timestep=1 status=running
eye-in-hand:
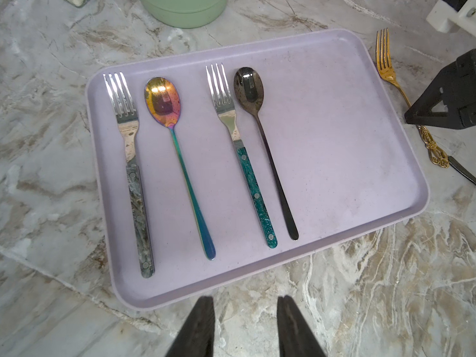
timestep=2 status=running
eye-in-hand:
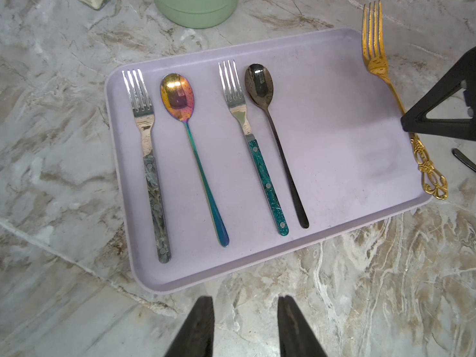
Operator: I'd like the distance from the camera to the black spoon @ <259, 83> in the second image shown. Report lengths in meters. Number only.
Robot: 0.283
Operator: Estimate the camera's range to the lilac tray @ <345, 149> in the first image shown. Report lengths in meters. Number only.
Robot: 0.285
